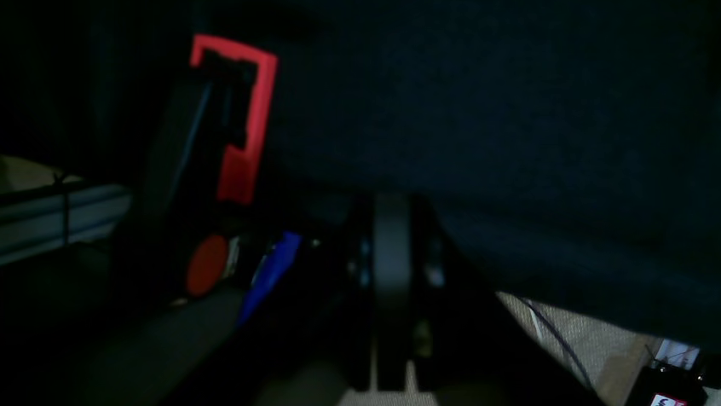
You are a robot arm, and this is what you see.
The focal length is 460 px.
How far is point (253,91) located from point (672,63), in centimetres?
13.0 centimetres.
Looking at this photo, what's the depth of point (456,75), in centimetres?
15.1 centimetres.
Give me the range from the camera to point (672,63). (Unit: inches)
5.2 inches.
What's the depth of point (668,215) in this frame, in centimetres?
13.8 centimetres.
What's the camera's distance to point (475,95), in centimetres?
15.0 centimetres.
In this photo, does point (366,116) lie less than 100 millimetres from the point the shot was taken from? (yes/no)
No.
